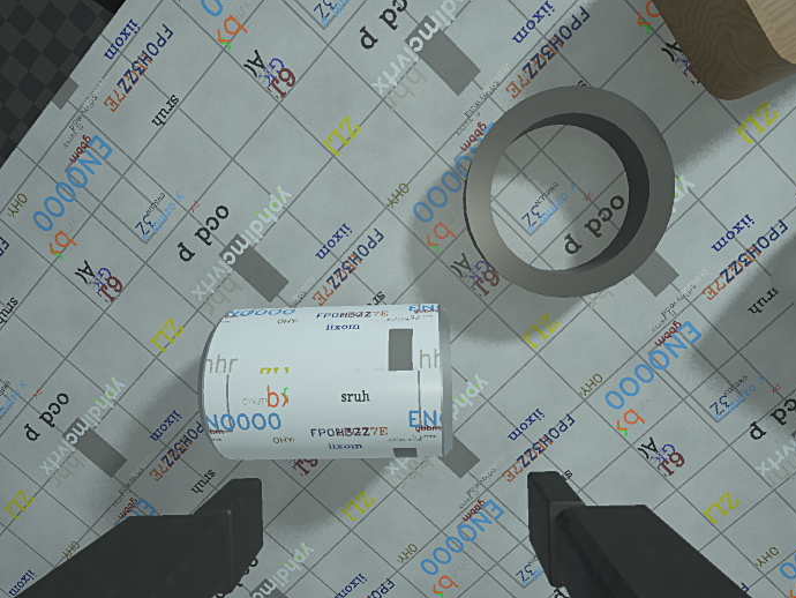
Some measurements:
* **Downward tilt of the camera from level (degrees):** 81
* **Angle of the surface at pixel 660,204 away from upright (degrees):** 90
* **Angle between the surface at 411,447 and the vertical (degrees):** 53
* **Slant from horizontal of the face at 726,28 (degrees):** 90
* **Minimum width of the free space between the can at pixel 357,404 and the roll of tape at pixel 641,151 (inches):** 1.2
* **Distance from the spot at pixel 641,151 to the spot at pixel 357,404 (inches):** 7.0
